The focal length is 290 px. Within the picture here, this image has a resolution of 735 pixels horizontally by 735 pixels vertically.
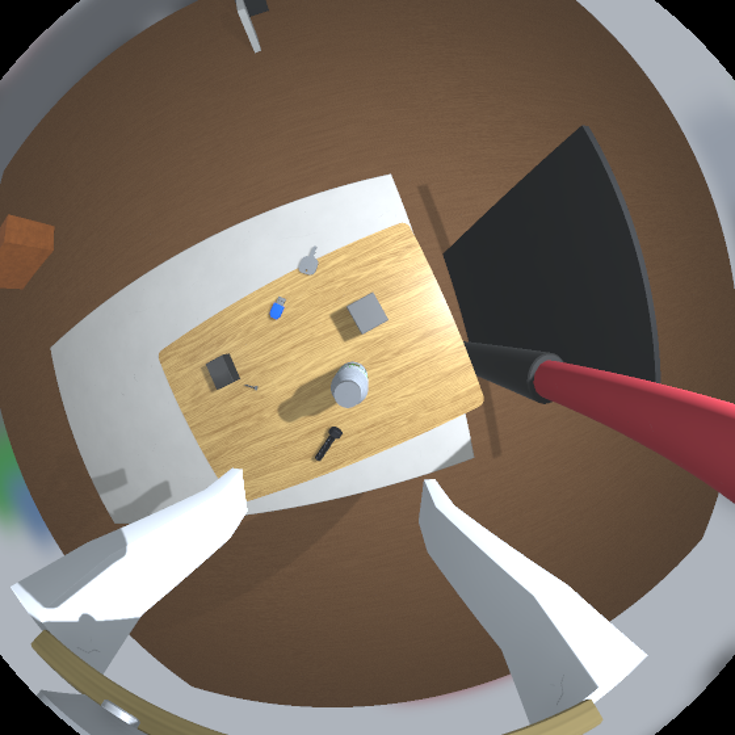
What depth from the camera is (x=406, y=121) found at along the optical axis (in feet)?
3.939

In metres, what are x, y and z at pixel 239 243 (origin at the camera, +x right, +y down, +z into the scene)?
(-0.213, -0.207, 0.422)

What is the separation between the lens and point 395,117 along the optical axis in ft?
3.926

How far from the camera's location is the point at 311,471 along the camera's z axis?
1.542ft

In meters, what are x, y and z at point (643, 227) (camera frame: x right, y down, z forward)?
(2.033, -1.029, 1.257)

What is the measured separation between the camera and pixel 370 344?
1.456 feet

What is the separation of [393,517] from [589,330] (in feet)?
4.568

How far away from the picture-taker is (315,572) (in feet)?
5.047

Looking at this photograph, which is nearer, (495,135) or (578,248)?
(578,248)

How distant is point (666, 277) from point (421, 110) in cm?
213.9

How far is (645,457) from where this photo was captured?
1.478 m

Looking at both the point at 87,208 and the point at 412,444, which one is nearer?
the point at 412,444

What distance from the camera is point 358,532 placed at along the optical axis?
149.2 centimetres

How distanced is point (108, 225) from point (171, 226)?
65.5cm

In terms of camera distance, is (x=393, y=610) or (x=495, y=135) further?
(x=393, y=610)

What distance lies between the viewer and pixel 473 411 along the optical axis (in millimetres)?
1404

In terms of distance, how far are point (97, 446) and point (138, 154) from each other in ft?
6.738
